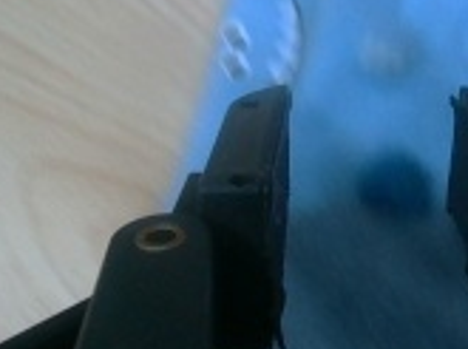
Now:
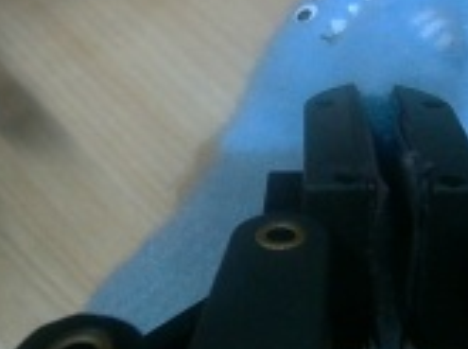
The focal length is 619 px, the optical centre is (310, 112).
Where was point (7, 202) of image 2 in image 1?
out of view
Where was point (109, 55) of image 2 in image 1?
out of view
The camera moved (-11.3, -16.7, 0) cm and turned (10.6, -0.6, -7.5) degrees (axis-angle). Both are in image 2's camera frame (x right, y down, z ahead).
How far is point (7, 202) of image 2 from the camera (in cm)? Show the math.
Match in image 1: out of view, so can't triangulate
Depth by eye ≈ 22.8 cm
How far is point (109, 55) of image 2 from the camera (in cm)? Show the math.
Match in image 1: out of view, so can't triangulate
Depth by eye ≈ 26.6 cm
